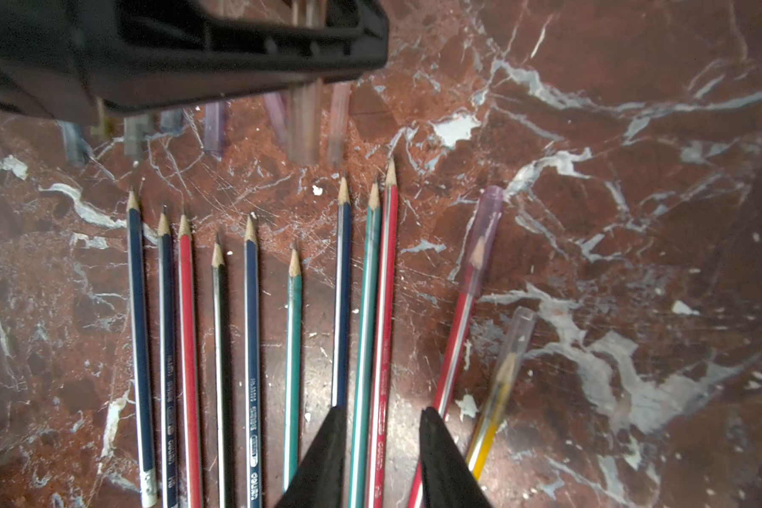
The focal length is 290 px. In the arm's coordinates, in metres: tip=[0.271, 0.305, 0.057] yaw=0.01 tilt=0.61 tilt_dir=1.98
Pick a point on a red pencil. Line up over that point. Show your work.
Red pencil: pixel (185, 238)
Where the gripper would land: (407, 376)
Offset right in the picture ≈ -0.134 m
Offset up in the picture ≈ 0.066 m
Picture right, in the arm's axes = (cos(yaw), sin(yaw)) = (cos(0.01), sin(0.01)) = (1.000, 0.010)
Picture up, in the arm's axes = (-sin(yaw), cos(yaw)) = (-0.010, 1.000)
Move = offset right × picture right + offset up × picture up = -0.134 × (1.000, 0.010) + 0.066 × (-0.010, 1.000) = (-0.135, 0.065) m
New position = tip + move = (0.271, 0.305) + (-0.135, 0.065) = (0.136, 0.370) m
Length of the move = √((-0.135)² + 0.065²) = 0.150 m
Lined up before the move (within 0.02 m)? 0.150 ≥ 0.02, so no
